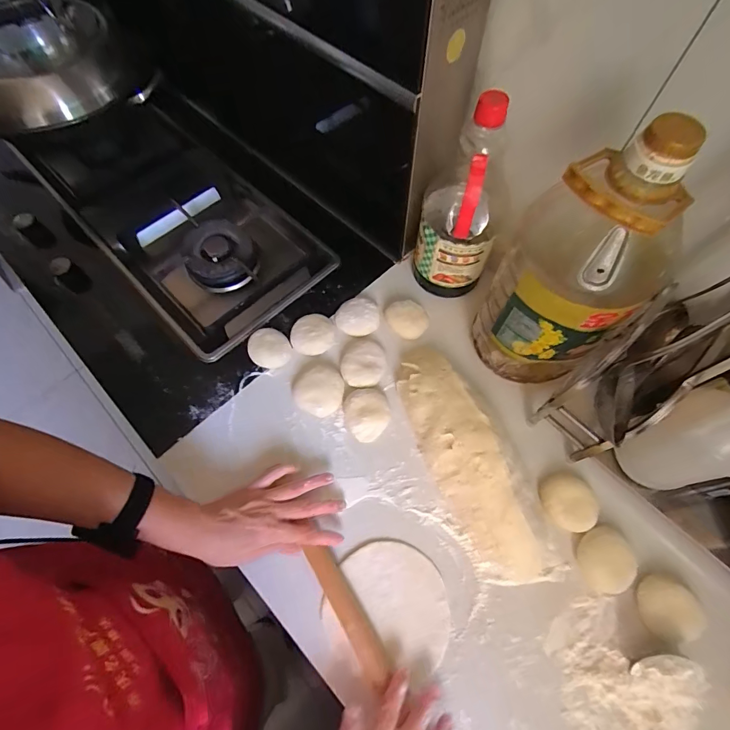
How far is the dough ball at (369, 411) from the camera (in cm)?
56.2
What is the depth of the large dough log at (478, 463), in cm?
51.6
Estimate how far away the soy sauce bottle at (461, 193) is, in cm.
53.6
